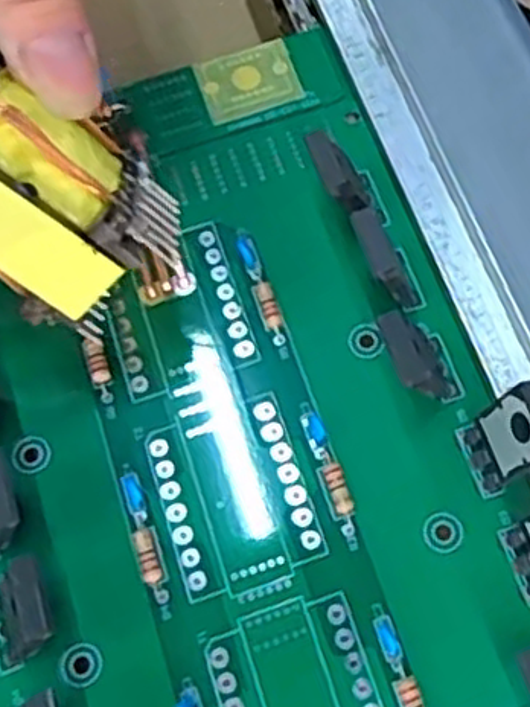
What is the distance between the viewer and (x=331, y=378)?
0.217 m

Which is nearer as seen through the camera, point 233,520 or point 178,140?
point 233,520

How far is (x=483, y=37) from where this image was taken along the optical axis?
0.766 ft

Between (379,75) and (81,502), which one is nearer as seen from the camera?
(81,502)

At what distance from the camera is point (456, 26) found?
9.33 inches

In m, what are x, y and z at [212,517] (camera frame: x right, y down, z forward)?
(-0.011, 0.035, 0.209)

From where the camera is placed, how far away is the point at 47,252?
184 mm

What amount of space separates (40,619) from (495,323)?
11.2 centimetres

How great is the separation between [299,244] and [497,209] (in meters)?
0.048

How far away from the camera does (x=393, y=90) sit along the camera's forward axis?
0.768 ft

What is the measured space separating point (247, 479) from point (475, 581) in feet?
0.175

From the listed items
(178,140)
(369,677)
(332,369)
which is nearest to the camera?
(369,677)

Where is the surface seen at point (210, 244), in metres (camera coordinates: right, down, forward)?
(-0.013, -0.026, 0.230)

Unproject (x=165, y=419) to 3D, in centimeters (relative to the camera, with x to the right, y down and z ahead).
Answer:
(-2.2, 1.5, 21.7)

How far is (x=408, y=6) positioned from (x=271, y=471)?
4.96 inches

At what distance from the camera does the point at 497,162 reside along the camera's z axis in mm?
223

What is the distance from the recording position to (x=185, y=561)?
205 millimetres

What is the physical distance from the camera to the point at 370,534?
0.204m

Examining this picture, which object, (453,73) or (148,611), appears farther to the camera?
(453,73)

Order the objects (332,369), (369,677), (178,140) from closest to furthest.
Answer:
(369,677) < (332,369) < (178,140)

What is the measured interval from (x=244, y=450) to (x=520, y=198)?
87 millimetres

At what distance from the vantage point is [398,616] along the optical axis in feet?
0.652

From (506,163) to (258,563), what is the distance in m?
0.109
